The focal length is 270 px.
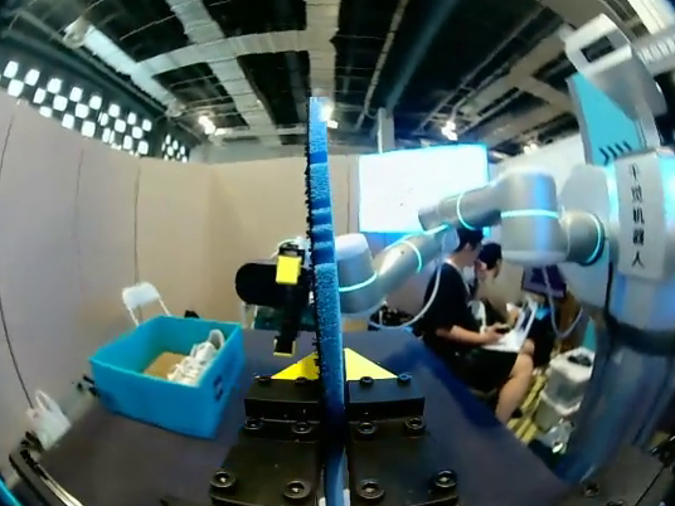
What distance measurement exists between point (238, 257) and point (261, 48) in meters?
4.023

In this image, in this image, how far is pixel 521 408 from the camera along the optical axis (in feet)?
4.305

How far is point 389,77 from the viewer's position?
15.967 ft

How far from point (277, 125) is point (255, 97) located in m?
1.451

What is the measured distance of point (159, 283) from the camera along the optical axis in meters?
2.234

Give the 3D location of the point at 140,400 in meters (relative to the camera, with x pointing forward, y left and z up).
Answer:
(0.374, 0.407, -0.310)

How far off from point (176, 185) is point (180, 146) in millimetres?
5567

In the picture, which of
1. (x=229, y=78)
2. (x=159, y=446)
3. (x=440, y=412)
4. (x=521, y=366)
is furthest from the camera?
(x=229, y=78)

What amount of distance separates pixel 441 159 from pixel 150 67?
5.845 meters

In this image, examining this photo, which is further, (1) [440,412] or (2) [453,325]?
(2) [453,325]

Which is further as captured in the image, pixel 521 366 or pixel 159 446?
pixel 521 366

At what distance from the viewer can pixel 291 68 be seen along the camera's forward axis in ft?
15.446

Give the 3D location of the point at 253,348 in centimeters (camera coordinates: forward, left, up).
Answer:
(88.0, 29.9, -34.2)

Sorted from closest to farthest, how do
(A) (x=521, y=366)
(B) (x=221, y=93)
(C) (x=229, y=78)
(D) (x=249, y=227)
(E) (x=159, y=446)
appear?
(E) (x=159, y=446) < (A) (x=521, y=366) < (D) (x=249, y=227) < (C) (x=229, y=78) < (B) (x=221, y=93)

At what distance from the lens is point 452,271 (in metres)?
1.411

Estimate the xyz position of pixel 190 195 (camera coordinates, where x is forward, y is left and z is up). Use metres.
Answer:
(2.428, 1.525, 0.592)

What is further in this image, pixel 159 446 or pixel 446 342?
pixel 446 342

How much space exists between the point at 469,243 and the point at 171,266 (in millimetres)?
2632

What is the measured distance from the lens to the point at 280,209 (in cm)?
249.1

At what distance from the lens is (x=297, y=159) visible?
95.92 inches

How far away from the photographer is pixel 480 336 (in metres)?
1.213

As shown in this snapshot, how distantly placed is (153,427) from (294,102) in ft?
23.113

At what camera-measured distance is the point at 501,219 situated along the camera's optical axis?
428 mm
